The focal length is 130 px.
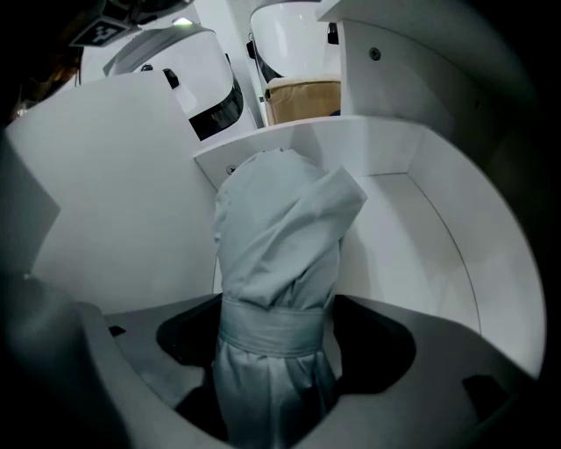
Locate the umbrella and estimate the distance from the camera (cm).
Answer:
(281, 255), 8.3 cm

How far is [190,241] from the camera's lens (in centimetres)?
10.7

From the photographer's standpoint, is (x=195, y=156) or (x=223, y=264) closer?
(x=223, y=264)

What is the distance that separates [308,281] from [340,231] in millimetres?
42

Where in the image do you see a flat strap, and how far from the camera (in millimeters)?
(273, 330), 74 millimeters

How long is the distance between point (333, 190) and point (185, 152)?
14.7cm

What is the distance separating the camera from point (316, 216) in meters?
0.084

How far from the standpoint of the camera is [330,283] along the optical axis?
88mm

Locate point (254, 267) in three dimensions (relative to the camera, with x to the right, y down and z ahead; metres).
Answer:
(-0.017, 0.026, 0.082)

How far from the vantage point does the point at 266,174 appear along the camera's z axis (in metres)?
0.096

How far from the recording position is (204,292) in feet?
0.360

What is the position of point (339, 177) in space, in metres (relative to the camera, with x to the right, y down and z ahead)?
(0.044, -0.037, 0.091)

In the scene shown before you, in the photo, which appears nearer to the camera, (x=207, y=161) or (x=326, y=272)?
(x=326, y=272)

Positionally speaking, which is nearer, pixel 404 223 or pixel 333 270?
pixel 333 270

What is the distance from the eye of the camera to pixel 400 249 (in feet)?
0.347

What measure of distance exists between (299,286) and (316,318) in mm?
30

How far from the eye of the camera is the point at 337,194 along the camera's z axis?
0.285 ft

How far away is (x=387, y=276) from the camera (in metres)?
0.098

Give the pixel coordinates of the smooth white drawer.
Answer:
(429, 236)

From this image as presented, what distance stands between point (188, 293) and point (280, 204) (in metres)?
0.105
